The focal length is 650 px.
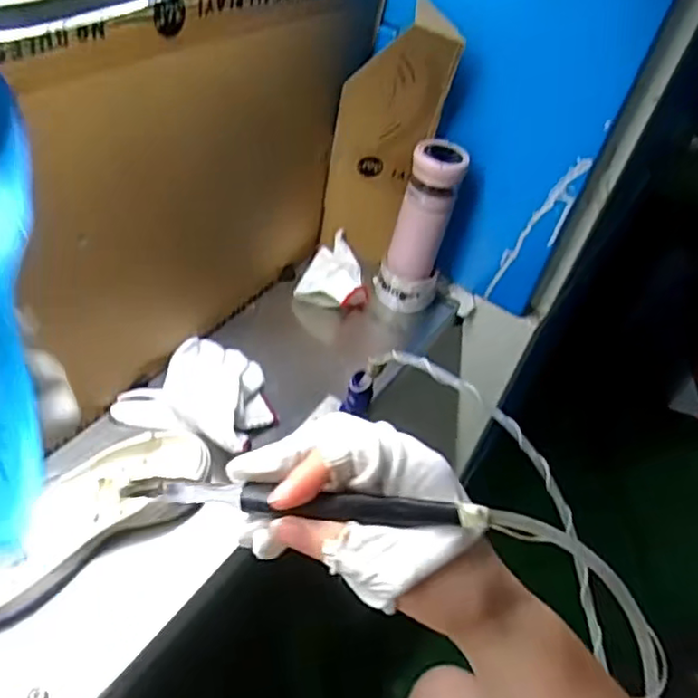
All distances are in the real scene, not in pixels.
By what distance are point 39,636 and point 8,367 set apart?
0.354 meters

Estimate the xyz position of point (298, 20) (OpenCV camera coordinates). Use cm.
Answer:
(-5.3, -34.2, 67.5)

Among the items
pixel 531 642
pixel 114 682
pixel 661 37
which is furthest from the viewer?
pixel 661 37

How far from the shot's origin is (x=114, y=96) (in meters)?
0.522

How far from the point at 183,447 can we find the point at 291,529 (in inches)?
15.56

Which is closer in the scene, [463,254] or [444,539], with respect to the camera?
[444,539]

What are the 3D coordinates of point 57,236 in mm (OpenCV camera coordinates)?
(-240, -92, 530)

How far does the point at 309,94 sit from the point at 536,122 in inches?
11.25

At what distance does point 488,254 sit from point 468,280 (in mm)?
55

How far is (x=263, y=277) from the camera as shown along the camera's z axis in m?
0.914

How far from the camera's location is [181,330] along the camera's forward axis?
0.783 m

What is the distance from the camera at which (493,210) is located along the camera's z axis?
905 mm

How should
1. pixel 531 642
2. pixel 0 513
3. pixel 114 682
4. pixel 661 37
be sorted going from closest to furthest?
1. pixel 0 513
2. pixel 531 642
3. pixel 114 682
4. pixel 661 37

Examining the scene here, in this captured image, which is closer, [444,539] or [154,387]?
[444,539]

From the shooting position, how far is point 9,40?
42.7 cm

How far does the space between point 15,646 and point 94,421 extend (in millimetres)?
238

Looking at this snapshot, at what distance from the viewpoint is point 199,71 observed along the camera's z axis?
1.936 feet

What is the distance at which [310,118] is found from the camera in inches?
31.39

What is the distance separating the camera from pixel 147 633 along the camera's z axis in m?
0.567

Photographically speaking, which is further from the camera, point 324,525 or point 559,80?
point 559,80

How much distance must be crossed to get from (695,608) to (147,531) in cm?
168.5

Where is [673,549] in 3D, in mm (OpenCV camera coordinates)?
(871, 538, 1770)

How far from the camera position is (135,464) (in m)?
0.654
